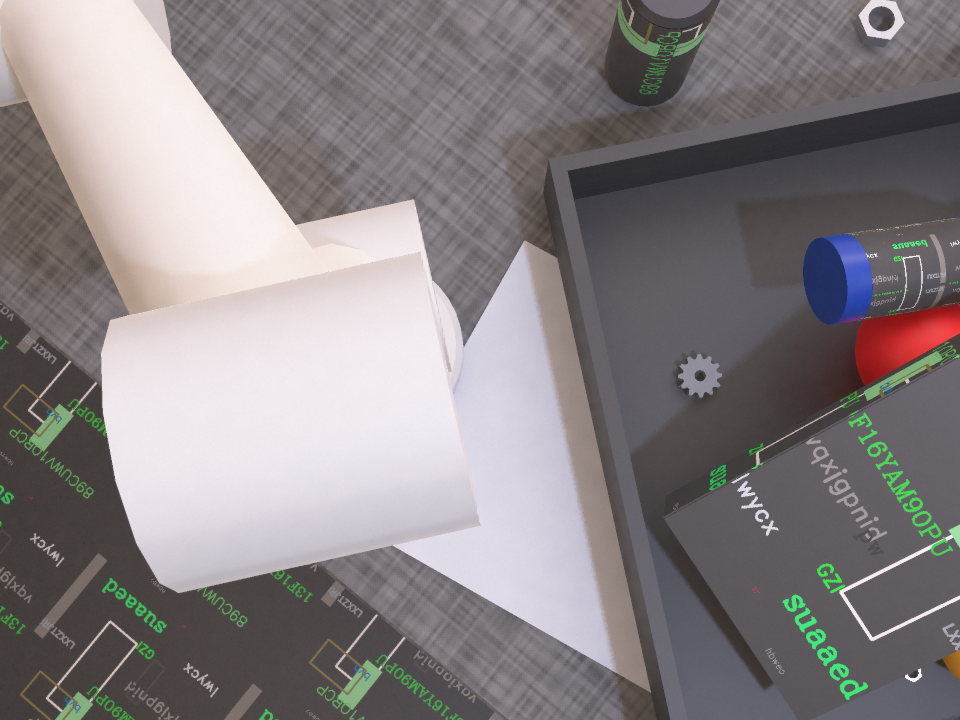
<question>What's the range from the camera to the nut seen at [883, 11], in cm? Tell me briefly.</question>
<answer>Maybe 78.1 centimetres.</answer>
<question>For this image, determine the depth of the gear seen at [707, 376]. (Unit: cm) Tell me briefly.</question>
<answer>Maybe 74.6 centimetres.</answer>
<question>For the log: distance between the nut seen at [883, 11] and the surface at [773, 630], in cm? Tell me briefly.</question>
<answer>40.2 centimetres</answer>
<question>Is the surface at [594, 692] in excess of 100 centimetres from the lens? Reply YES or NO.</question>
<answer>NO</answer>
